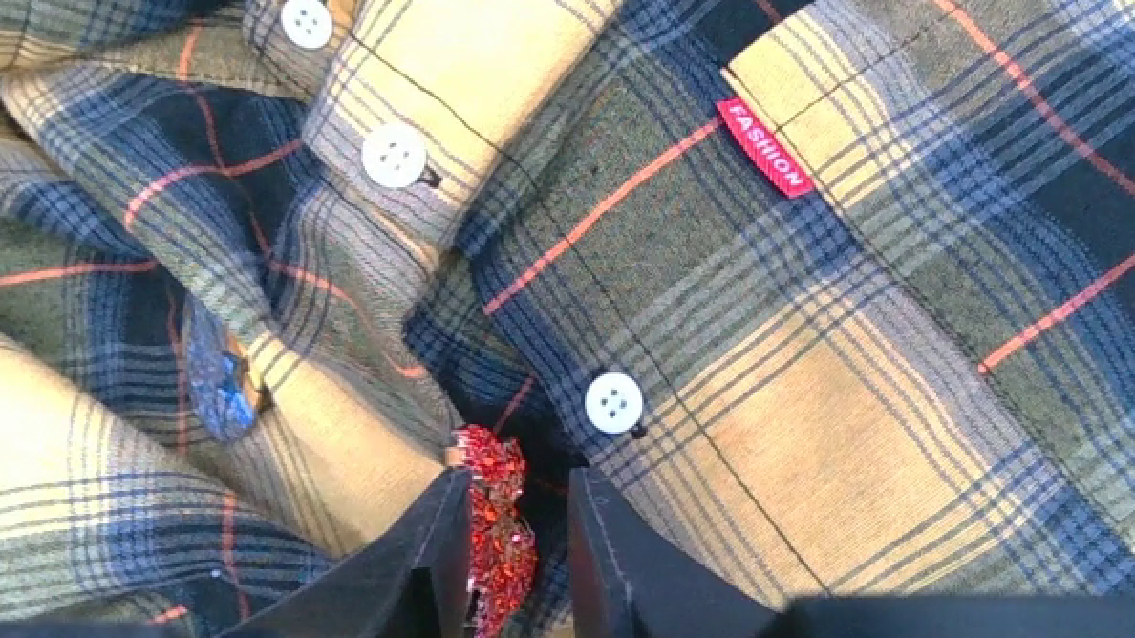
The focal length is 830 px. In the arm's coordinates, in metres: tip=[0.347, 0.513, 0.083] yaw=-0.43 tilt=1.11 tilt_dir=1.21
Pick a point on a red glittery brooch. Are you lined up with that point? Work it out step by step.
Red glittery brooch: at (492, 528)
Going straight down, the gripper lands at: (505, 492)
Offset right in the image: about -0.003 m
Offset up in the image: about -0.007 m
Image right, in the arm's axes = (cos(yaw), sin(yaw)) = (cos(-0.43), sin(-0.43)) = (0.909, -0.417)
Image up, in the arm's axes = (-sin(yaw), cos(yaw)) = (0.417, 0.909)
Move = offset right * image right + offset up * image up = -0.003 * (0.909, -0.417) + (-0.007) * (0.417, 0.909) = (-0.006, -0.005) m
New position = tip + move = (0.347, 0.513) + (-0.006, -0.005) = (0.341, 0.508) m
Distance to move = sqrt((-0.006)^2 + (-0.005)^2) = 0.008 m
Lined up (within 0.02 m)? 0.008 < 0.02, so yes
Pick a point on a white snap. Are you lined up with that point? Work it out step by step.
White snap: at (612, 402)
Going straight down, the gripper lands at: (505, 492)
Offset right in the image: about 0.023 m
Offset up in the image: about 0.017 m
Image right, in the arm's axes = (cos(yaw), sin(yaw)) = (cos(-0.43), sin(-0.43)) = (0.909, -0.417)
Image up, in the arm's axes = (-sin(yaw), cos(yaw)) = (0.417, 0.909)
Move = offset right * image right + offset up * image up = 0.023 * (0.909, -0.417) + 0.017 * (0.417, 0.909) = (0.028, 0.006) m
New position = tip + move = (0.347, 0.513) + (0.028, 0.006) = (0.375, 0.519) m
Distance to move = sqrt(0.028^2 + 0.006^2) = 0.029 m
Lined up (within 0.02 m)? 0.029 >= 0.02, so no
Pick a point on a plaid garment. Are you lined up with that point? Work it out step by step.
Plaid garment: at (902, 352)
Going straight down, the gripper lands at: (505, 492)
Offset right in the image: about 0.077 m
Offset up in the image: about 0.022 m
Image right, in the arm's axes = (cos(yaw), sin(yaw)) = (cos(-0.43), sin(-0.43)) = (0.909, -0.417)
Image up, in the arm's axes = (-sin(yaw), cos(yaw)) = (0.417, 0.909)
Move = offset right * image right + offset up * image up = 0.077 * (0.909, -0.417) + 0.022 * (0.417, 0.909) = (0.079, -0.012) m
New position = tip + move = (0.347, 0.513) + (0.079, -0.012) = (0.426, 0.501) m
Distance to move = sqrt(0.079^2 + (-0.012)^2) = 0.080 m
Lined up (within 0.02 m)? 0.080 >= 0.02, so no
